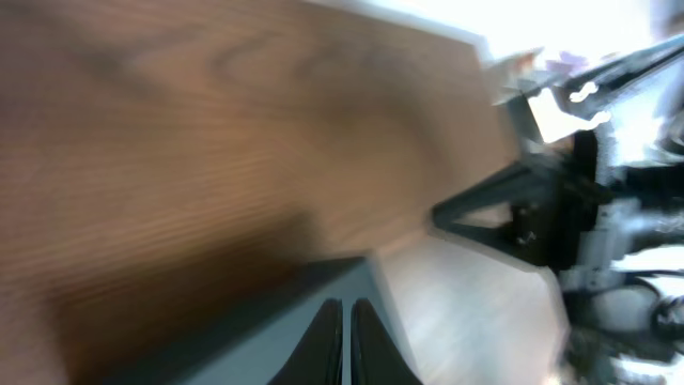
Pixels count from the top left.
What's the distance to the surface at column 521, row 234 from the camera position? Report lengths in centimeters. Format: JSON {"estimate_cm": 23.1}
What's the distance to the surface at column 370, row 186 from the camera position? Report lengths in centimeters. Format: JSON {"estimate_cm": 44.0}
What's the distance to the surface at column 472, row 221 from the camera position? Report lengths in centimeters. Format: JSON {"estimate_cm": 24.3}
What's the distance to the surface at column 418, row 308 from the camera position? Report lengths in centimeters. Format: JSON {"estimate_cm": 46.5}
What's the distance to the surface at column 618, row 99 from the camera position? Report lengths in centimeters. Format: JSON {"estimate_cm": 19.2}
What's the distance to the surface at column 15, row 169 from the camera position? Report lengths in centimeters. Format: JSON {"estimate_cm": 20.5}
